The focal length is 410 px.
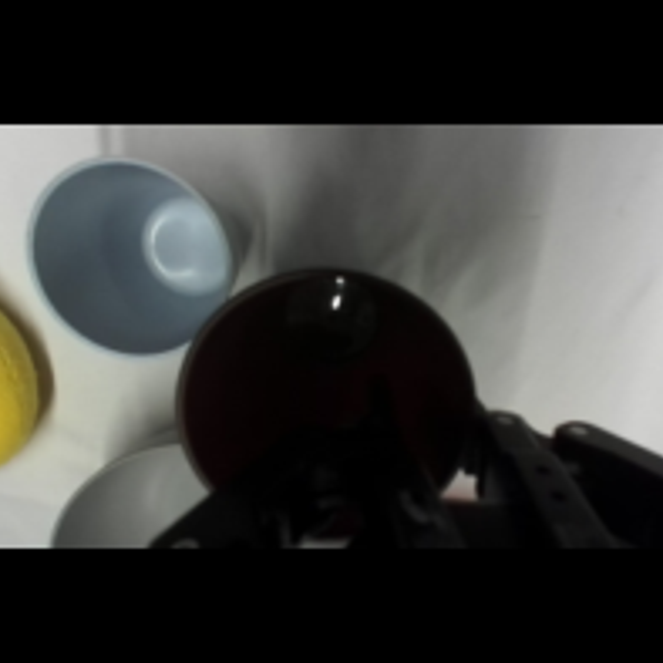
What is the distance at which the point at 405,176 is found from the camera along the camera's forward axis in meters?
0.228

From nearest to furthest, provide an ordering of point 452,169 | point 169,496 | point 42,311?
1. point 452,169
2. point 42,311
3. point 169,496

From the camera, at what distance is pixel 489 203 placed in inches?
9.10

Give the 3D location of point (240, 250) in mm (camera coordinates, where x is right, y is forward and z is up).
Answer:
(-52, 238, 47)

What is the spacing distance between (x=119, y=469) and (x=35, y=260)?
0.402 ft

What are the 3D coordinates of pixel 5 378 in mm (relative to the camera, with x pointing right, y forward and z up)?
(-178, 229, -26)

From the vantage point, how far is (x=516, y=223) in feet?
0.768

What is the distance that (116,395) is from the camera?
0.871 feet

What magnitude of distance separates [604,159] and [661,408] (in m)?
0.171

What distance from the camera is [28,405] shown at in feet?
0.794

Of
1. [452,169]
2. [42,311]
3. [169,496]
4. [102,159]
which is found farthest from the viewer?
[169,496]

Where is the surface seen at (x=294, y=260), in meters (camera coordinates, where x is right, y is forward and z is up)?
(-0.021, 0.241, 0.041)

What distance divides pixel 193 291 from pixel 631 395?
29.0 centimetres

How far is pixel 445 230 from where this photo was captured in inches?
9.27

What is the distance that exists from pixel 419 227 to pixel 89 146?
184 mm

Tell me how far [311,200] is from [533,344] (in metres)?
0.164

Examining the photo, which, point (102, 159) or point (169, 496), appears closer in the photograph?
point (102, 159)

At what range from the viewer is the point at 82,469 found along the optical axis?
0.281m

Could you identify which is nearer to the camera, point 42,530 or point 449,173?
point 449,173

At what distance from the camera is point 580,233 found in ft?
0.772

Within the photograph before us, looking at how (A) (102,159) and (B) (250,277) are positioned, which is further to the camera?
(B) (250,277)

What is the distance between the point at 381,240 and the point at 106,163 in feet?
0.455

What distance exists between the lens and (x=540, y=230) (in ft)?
0.771
